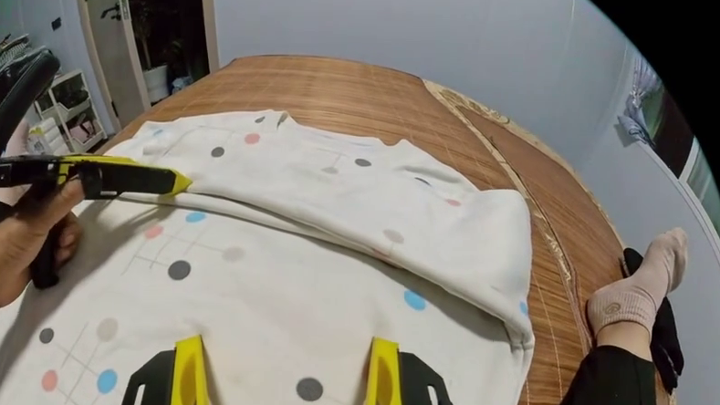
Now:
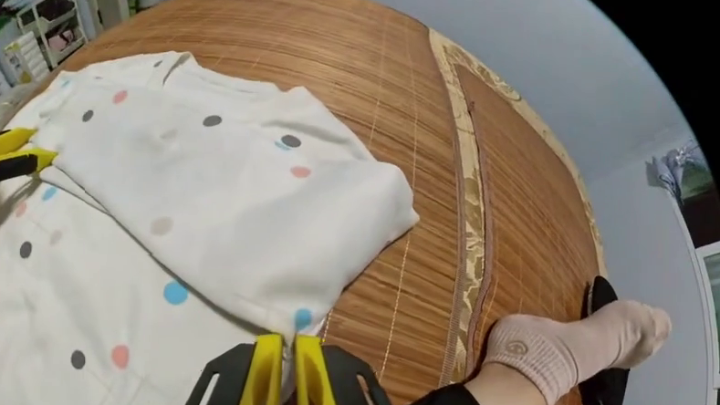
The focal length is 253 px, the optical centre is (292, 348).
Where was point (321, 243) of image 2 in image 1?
[512, 248]
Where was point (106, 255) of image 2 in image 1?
[320, 270]
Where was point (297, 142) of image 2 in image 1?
[427, 183]
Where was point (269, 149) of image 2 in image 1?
[416, 185]
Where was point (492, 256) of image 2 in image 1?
[567, 254]
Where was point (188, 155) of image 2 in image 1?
[362, 187]
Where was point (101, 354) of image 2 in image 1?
[351, 375]
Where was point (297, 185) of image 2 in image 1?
[462, 210]
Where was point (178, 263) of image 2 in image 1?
[417, 270]
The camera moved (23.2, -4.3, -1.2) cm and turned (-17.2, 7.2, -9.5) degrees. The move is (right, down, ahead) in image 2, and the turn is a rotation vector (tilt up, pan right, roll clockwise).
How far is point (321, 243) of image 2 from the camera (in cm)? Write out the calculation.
In image 1: (512, 248)
Lens distortion: too large to triangulate
Estimated depth ≈ 22.9 cm
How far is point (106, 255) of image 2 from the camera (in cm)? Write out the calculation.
In image 1: (320, 270)
Lens distortion: too large to triangulate
Estimated depth ≈ 23.5 cm
